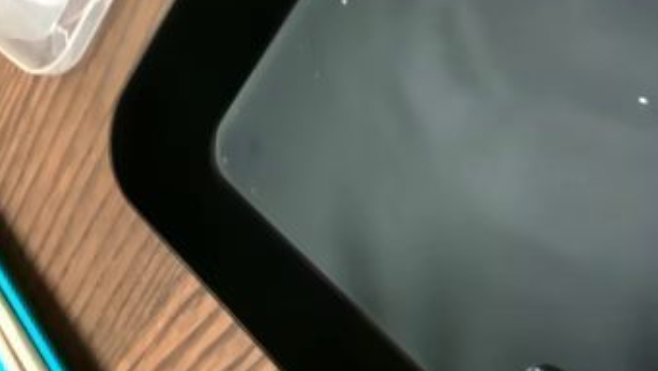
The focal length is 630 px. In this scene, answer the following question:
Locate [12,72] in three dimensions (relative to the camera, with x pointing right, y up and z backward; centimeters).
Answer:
(-14.8, 5.3, -27.1)

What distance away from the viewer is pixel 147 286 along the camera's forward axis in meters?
0.231

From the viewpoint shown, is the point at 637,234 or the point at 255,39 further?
the point at 255,39

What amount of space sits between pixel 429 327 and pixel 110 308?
0.126m

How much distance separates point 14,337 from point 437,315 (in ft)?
0.577

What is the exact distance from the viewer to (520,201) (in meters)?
0.177

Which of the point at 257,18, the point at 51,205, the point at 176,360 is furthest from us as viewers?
the point at 51,205

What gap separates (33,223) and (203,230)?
119 mm

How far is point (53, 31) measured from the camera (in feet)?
0.814

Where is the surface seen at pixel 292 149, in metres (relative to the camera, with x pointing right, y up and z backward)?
(-0.013, 0.012, -0.205)

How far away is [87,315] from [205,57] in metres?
0.122

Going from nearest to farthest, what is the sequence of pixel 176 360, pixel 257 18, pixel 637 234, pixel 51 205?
pixel 637 234
pixel 257 18
pixel 176 360
pixel 51 205

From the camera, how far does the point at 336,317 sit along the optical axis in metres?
0.189

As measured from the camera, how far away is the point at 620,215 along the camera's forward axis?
16.7 centimetres

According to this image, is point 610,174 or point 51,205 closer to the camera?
point 610,174

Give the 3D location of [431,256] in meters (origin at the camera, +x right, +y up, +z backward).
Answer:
(0.028, -0.020, -0.186)

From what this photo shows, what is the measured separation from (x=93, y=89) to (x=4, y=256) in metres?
0.091

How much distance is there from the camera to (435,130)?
0.187m

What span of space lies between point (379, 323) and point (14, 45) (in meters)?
0.191

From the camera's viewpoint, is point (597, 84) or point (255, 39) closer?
point (597, 84)

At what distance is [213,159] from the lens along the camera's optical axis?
0.702 ft

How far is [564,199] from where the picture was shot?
172mm

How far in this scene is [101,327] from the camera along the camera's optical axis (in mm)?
241
